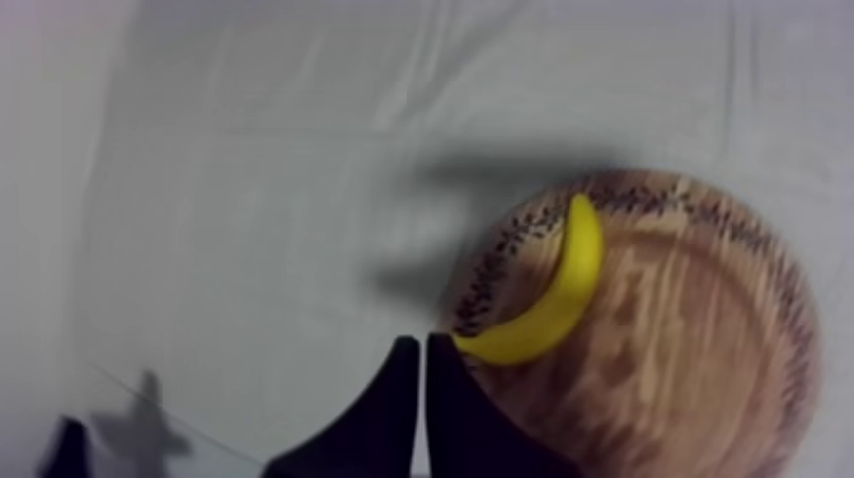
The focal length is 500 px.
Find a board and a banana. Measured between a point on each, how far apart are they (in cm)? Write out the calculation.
Board: at (686, 357), depth ≈ 33.2 cm
Banana: at (545, 299), depth ≈ 34.0 cm
Difference across the image ≈ 12.1 cm
Depth difference = 34.0 - 33.2 = 0.8 cm
Distance = √(difference across the image² + depth difference²) = √(12.1² + 0.8²) = 12.1 cm
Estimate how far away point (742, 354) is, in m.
0.32
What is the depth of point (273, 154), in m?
0.46
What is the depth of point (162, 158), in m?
0.51
